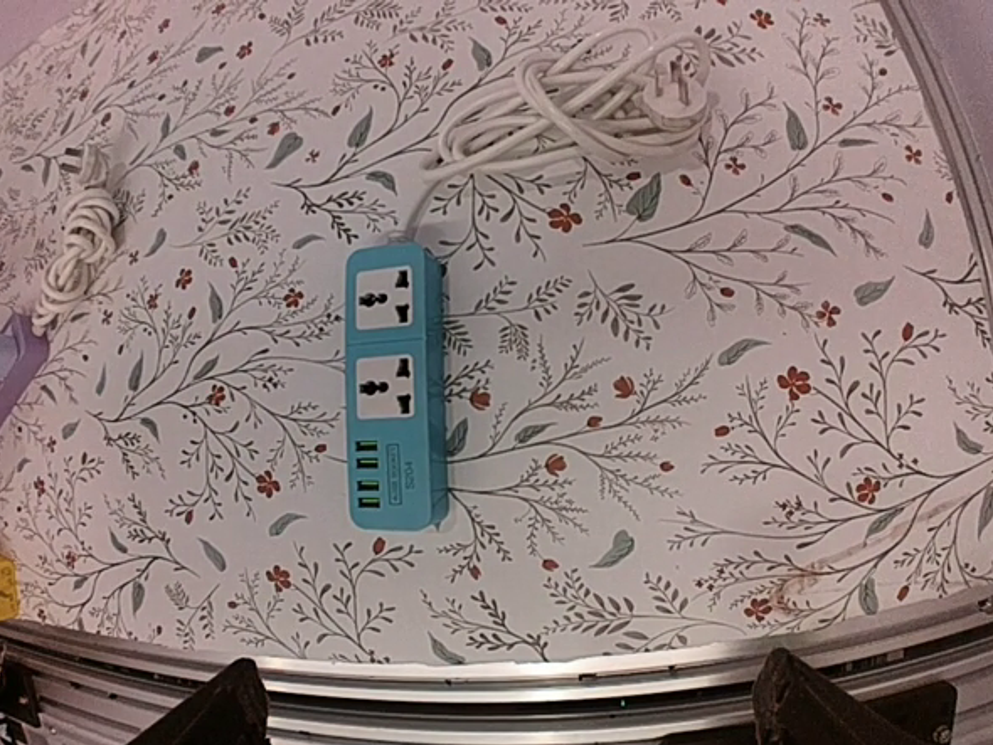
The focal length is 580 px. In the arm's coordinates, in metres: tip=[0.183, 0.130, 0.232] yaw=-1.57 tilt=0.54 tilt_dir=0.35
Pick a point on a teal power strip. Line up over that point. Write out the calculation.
Teal power strip: at (396, 384)
Spot straight below the gripper: (590, 521)
Offset right in the picture ≈ -0.100 m
Offset up in the picture ≈ 0.077 m
Picture right, in the arm's axes = (cos(yaw), sin(yaw)) = (cos(-1.57), sin(-1.57)) = (0.001, -1.000)
Picture up, in the arm's axes = (-sin(yaw), cos(yaw)) = (1.000, 0.001)
Move = offset right · picture right + offset up · picture up = -0.100 · (0.001, -1.000) + 0.077 · (1.000, 0.001) = (0.077, 0.100) m
Target = tip + move = (0.183, 0.130) + (0.077, 0.100) = (0.260, 0.230) m
Length of the move = √(0.077² + 0.100²) = 0.126 m
Lined up already (within 0.02 m)? 0.126 ≥ 0.02, so no
